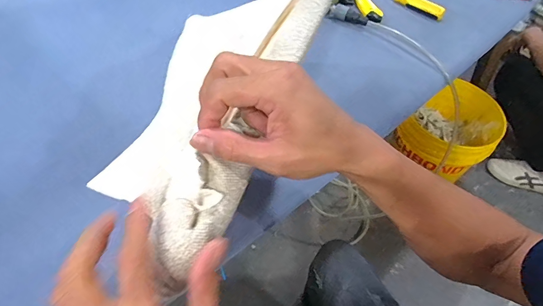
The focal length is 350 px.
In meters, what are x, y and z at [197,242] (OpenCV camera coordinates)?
(-0.050, 0.061, 0.244)

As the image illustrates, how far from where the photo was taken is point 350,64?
2.160ft

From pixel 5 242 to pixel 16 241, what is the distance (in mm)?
11

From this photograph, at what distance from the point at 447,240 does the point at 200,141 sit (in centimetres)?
23.3

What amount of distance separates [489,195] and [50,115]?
4.850ft

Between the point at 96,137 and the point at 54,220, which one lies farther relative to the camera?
the point at 96,137

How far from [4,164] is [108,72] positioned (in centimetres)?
20.9

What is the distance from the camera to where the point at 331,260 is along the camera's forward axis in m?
0.705

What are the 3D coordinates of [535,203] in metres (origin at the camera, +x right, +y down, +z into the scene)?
(1.033, 0.199, 1.335)

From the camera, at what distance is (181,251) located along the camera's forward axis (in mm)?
238

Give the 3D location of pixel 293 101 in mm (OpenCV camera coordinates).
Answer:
(15, -34, 232)

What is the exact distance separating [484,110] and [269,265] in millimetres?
883

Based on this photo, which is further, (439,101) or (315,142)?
(439,101)

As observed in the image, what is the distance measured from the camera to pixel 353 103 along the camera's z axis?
0.637 m

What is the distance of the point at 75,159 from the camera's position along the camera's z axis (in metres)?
0.499

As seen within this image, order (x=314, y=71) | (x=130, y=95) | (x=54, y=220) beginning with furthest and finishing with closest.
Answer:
1. (x=314, y=71)
2. (x=130, y=95)
3. (x=54, y=220)

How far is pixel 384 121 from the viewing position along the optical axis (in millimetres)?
621

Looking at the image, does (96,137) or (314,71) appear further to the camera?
(314,71)

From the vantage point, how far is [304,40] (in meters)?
0.364

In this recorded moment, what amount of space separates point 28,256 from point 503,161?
5.119ft

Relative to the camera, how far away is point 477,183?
1.383 meters

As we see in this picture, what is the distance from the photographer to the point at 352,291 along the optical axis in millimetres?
633

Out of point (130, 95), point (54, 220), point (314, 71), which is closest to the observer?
point (54, 220)
